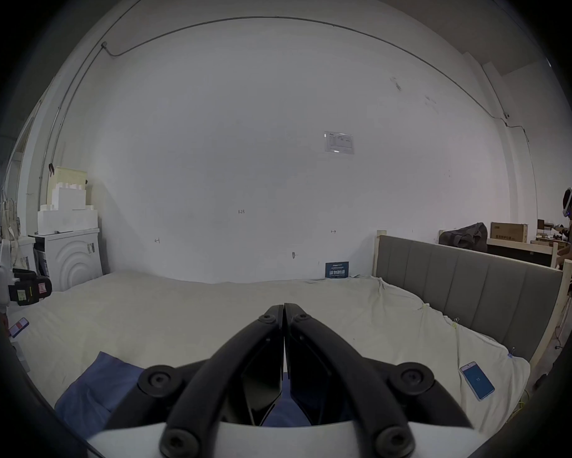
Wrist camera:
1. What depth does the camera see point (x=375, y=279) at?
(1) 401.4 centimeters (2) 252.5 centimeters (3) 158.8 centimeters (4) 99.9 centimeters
(4) 99.9 centimeters
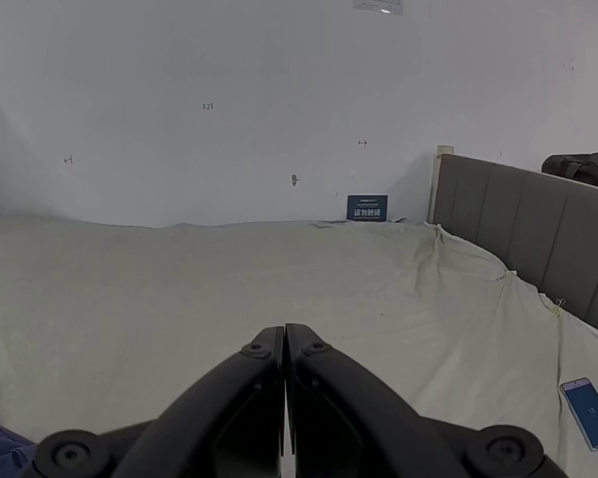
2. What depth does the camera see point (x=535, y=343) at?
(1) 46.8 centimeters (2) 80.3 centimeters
(1) 46.8 centimeters
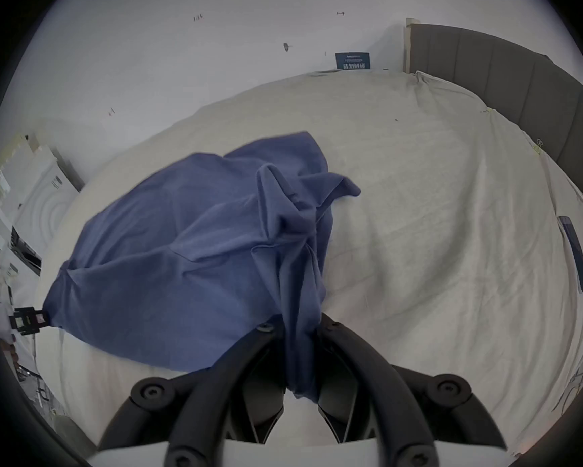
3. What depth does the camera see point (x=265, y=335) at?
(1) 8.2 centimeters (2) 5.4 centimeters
(1) 8.2 centimeters
